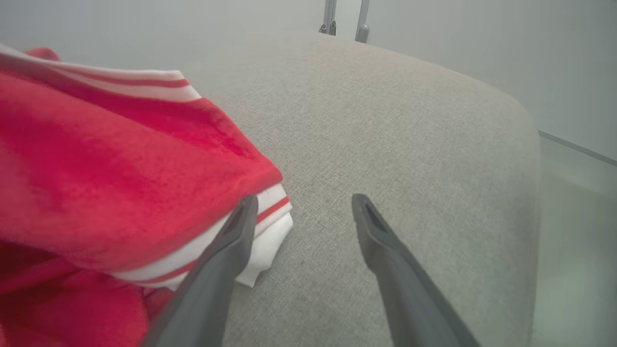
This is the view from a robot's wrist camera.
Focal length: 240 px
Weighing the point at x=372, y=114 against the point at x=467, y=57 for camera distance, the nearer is the point at x=372, y=114.
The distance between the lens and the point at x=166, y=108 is 4.6 inches.
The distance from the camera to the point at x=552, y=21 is 20.6 inches.
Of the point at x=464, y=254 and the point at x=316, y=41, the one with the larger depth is the point at x=316, y=41.
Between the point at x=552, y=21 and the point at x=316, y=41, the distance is 23.7 inches.
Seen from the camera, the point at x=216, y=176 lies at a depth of 4.5 inches.
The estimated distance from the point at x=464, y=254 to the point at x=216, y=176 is 6.6 inches.
